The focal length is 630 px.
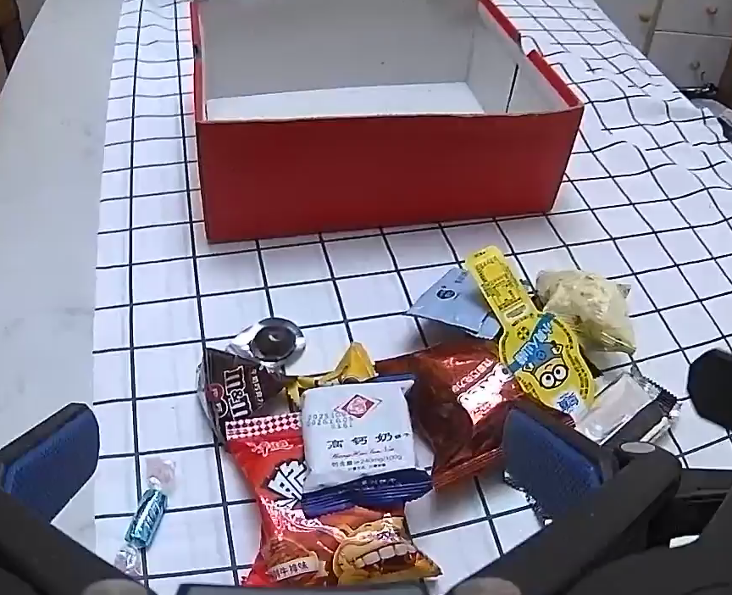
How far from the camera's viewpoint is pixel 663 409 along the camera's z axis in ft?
1.218

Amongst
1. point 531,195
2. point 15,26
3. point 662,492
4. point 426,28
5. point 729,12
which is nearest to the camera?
point 662,492

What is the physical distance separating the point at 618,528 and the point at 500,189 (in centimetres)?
42.1

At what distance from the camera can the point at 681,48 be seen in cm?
113.9

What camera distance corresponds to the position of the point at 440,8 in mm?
562

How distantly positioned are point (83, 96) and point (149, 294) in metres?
0.289

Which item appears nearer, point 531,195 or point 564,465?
point 564,465

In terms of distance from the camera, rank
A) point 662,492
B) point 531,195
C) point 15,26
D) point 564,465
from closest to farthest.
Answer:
point 662,492
point 564,465
point 531,195
point 15,26

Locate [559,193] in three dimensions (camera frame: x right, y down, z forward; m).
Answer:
(0.170, -0.088, 0.530)

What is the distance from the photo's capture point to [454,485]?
0.350 m

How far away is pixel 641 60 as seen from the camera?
2.389ft

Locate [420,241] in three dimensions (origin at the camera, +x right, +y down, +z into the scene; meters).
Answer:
(0.041, -0.041, 0.477)

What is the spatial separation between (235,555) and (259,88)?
43.6 centimetres

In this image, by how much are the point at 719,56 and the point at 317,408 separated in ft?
4.255

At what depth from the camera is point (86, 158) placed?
512mm

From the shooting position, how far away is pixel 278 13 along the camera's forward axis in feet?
1.748

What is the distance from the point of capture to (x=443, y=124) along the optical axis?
1.338 feet

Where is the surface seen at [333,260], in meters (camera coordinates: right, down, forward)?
(-0.023, -0.026, 0.456)

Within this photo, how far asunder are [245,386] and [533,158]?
26.6cm

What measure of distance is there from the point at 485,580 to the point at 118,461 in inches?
12.61

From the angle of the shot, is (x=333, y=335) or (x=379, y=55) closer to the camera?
(x=333, y=335)

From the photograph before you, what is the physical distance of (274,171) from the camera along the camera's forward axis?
1.357 feet

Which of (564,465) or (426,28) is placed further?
(426,28)
